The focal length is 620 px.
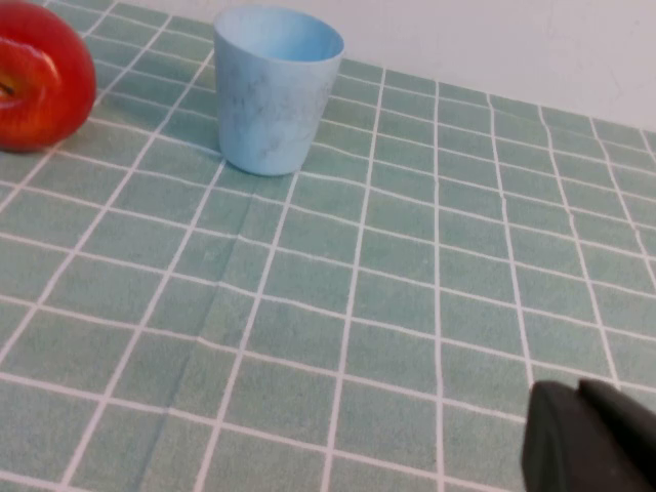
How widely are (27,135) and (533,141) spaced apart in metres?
0.364

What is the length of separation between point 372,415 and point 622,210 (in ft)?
0.904

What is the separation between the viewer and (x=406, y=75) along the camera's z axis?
1.769 feet

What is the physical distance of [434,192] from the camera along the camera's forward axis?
416 mm

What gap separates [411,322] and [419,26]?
0.298 meters

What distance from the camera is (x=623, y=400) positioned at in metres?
0.103

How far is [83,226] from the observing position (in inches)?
12.85

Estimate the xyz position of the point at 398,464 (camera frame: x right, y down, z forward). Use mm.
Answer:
(33, 89, 260)

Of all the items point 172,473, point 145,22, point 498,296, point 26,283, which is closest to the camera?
point 172,473

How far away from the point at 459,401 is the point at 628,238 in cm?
20.8

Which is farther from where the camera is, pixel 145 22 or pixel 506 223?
pixel 145 22

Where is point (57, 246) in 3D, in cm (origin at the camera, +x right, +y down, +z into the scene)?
(-13.1, -0.3, 31.2)

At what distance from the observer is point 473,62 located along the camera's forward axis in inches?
20.88

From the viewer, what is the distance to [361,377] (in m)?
0.288

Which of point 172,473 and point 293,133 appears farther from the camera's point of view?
point 293,133

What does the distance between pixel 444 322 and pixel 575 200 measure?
18.0 cm

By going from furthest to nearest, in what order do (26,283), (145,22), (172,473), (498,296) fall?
(145,22)
(498,296)
(26,283)
(172,473)

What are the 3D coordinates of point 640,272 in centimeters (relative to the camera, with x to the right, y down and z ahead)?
(20.2, 1.2, 39.4)

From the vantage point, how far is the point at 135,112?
0.414 metres

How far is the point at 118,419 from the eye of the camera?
9.82 inches

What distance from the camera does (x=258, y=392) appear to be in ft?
0.889

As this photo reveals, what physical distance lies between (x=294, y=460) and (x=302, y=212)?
16.1cm

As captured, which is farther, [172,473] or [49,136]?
[49,136]
